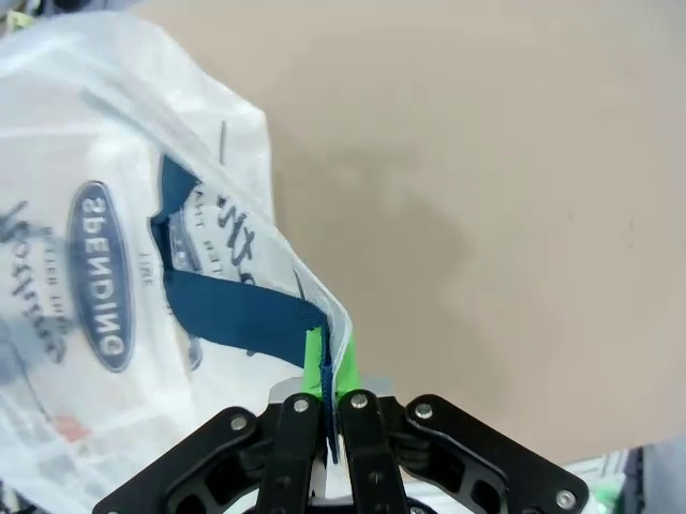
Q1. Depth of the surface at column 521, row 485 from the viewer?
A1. 6.8 centimetres

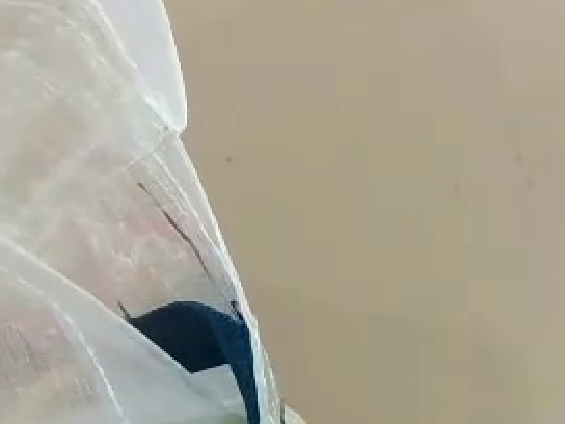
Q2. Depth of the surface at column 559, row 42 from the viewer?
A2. 64.7 centimetres

